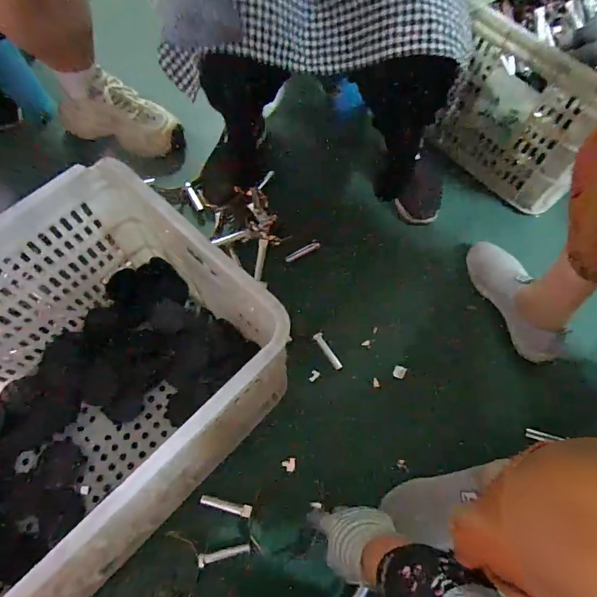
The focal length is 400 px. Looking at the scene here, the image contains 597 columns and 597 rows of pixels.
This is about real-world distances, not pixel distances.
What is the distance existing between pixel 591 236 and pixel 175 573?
762 mm

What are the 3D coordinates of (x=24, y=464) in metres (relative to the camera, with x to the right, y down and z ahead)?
(-0.432, 0.262, 0.633)

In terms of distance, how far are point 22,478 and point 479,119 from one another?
103.8 cm

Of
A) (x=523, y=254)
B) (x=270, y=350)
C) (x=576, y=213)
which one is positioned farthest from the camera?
(x=523, y=254)

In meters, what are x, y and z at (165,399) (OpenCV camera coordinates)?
(-0.225, 0.171, 0.681)

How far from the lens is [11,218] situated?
49.1cm

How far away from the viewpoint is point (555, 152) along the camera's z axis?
0.76m

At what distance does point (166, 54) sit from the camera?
51.1 centimetres

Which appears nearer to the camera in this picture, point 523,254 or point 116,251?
point 116,251

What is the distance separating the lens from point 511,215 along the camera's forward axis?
2.843 ft

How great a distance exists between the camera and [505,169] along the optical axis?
0.83 metres

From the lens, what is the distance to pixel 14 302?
1.927ft

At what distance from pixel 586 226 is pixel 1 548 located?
95.2 cm

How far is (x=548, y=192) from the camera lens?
0.81 meters

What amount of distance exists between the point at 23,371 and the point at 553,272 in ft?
2.95

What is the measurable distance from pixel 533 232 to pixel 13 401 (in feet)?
3.52

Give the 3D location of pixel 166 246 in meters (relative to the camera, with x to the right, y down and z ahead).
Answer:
(-0.218, -0.086, 0.668)

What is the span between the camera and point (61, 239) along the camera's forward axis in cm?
57.0

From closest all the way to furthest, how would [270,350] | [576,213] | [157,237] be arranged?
1. [270,350]
2. [576,213]
3. [157,237]

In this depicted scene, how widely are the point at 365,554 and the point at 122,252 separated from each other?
0.57 m

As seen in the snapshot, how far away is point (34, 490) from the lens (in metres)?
0.63

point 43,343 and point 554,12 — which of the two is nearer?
point 43,343
